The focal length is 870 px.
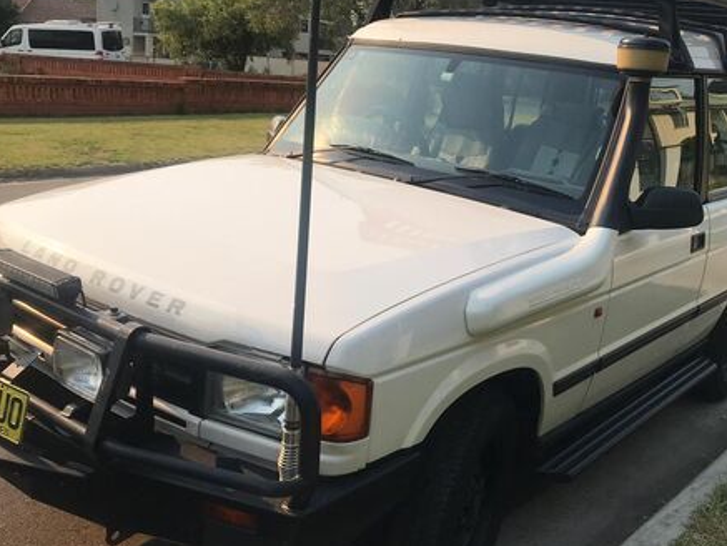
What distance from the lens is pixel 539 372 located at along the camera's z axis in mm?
2969

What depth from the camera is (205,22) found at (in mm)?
42382

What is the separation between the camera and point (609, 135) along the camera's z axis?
337 cm

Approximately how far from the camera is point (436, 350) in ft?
8.05

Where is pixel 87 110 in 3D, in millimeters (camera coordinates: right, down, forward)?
(-6212, -3662, 19775)

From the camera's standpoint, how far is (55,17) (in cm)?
6965

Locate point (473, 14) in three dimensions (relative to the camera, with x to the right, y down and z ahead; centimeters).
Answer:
(55, -130, 430)

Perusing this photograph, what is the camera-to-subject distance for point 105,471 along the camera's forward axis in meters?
2.38

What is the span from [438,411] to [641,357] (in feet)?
5.35

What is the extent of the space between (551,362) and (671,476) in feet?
5.40

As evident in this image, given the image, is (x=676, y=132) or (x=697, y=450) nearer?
(x=676, y=132)

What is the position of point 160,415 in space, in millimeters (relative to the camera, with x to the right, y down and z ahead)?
(-579, 406, 2526)

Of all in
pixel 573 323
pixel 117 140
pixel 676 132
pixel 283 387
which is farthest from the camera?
pixel 117 140

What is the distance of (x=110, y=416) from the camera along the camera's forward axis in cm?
236

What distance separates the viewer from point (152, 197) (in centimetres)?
331

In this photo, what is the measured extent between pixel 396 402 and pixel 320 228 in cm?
77

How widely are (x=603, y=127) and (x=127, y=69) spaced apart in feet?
94.3

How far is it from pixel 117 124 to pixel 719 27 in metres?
15.8

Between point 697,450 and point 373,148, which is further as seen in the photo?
point 697,450

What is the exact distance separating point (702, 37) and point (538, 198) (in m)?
1.77

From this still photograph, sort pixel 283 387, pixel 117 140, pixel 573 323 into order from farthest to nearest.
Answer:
1. pixel 117 140
2. pixel 573 323
3. pixel 283 387

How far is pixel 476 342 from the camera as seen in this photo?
2596 mm
